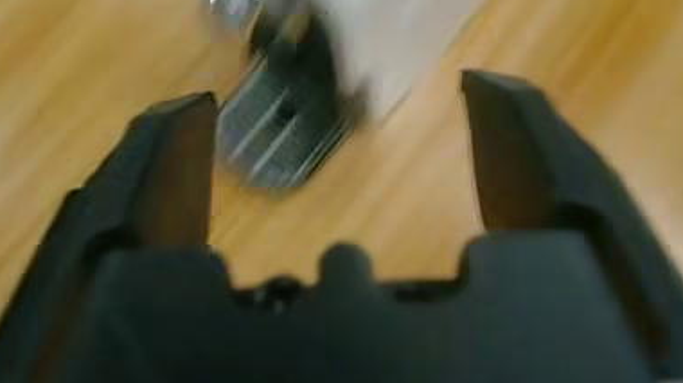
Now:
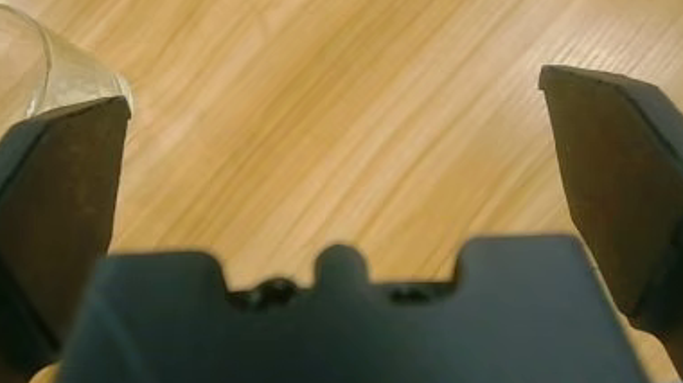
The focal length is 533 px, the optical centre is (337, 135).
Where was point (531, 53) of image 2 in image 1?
out of view
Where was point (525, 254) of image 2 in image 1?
on the gripper
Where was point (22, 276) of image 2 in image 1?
on the gripper
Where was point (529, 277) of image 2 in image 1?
on the gripper
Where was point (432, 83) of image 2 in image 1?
out of view
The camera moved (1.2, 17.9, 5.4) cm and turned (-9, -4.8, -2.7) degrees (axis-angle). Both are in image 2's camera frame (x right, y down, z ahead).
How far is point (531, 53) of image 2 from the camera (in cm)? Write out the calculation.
Match in image 1: out of view, so can't triangulate
Depth ≈ 30.1 cm
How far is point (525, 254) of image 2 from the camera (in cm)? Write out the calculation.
Match in image 1: it moves with the camera, so can't triangulate
Depth ≈ 5.6 cm
